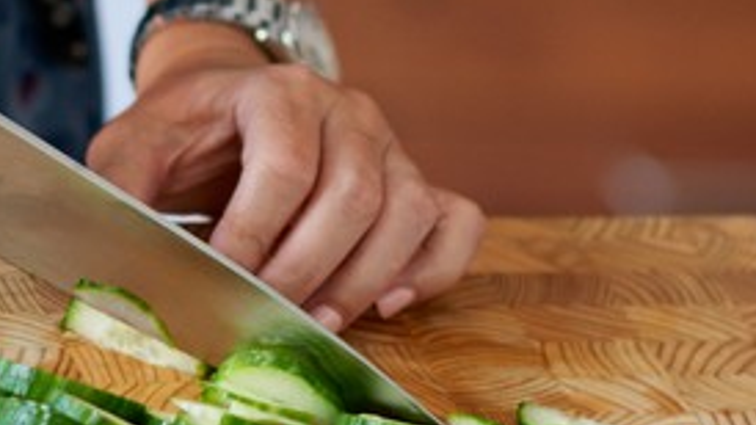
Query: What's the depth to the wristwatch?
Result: Somewhere near 1.76 m.
